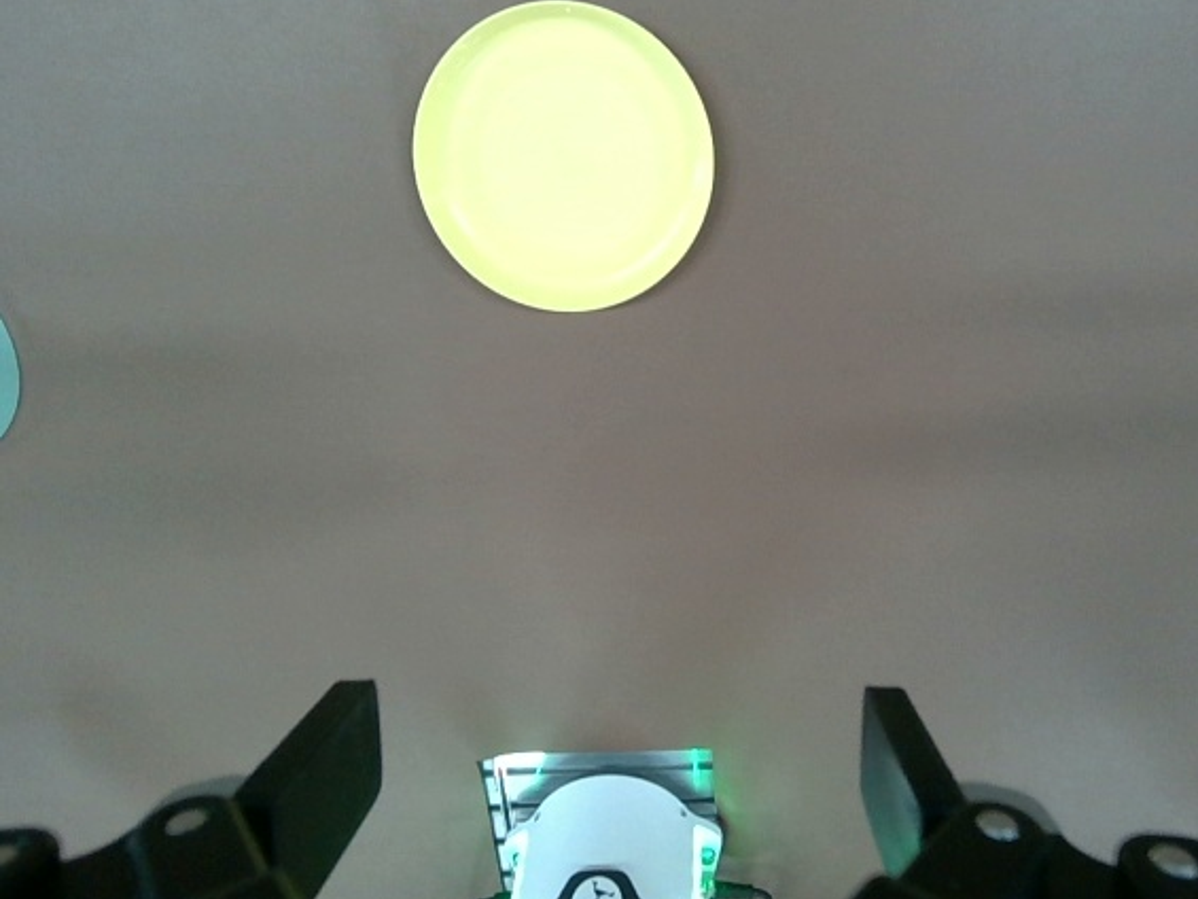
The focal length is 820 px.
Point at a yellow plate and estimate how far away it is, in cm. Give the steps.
Position in the image: (567, 155)
Edges: (452, 45), (676, 268)
Size in pixels = √((676 − 452)² + (268 − 45)²) = 316 px
Physical size ≈ 18.9 cm
Distance from the camera = focal length × physical size ÷ size in pixels = 820 × 18.9 ÷ 316 = 49.0 cm
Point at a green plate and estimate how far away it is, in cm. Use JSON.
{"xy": [7, 374], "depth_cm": 56.6}
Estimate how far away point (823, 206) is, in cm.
53.0
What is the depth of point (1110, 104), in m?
0.507
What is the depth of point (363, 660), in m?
0.651
